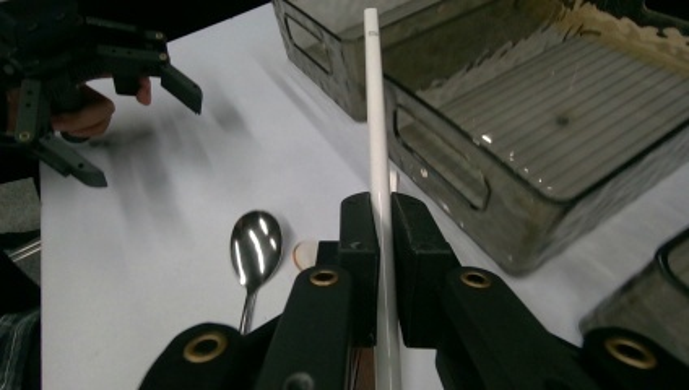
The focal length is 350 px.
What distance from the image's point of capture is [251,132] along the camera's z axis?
0.324 m

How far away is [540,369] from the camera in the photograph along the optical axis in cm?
4.7

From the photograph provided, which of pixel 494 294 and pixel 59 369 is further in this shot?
pixel 59 369

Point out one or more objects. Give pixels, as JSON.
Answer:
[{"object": "white chopstick", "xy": [376, 122]}]

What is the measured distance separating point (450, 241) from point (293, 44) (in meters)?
0.246

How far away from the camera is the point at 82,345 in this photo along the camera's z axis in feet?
0.719

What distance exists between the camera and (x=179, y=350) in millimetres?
54

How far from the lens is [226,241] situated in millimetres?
252

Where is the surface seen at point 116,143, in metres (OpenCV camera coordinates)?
(-0.224, -0.050, 0.344)

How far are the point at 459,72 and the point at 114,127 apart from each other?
1.120 ft

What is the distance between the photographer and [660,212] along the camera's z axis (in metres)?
0.216

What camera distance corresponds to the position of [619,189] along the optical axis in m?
0.175

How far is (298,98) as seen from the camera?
1.137ft

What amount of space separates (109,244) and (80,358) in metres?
0.083

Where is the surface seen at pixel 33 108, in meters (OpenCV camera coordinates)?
(-0.197, -0.055, 0.223)

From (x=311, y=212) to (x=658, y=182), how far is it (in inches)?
9.03

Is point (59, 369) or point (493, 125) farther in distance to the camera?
point (493, 125)

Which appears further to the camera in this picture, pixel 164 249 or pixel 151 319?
pixel 164 249
